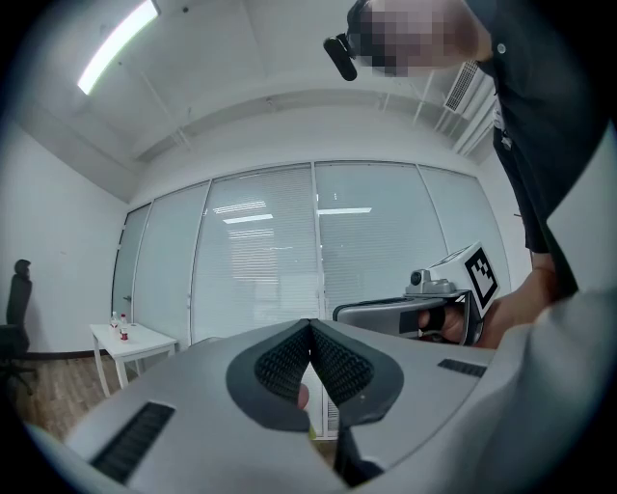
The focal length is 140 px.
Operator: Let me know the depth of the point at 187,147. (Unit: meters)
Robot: around 1.630 m
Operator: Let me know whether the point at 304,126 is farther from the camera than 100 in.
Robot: nope
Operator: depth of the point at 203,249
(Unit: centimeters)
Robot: around 113.5 cm
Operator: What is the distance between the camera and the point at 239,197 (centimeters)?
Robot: around 126.1 cm
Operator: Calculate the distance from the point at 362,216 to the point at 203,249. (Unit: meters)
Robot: around 1.395 m
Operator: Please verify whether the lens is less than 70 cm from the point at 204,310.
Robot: nope
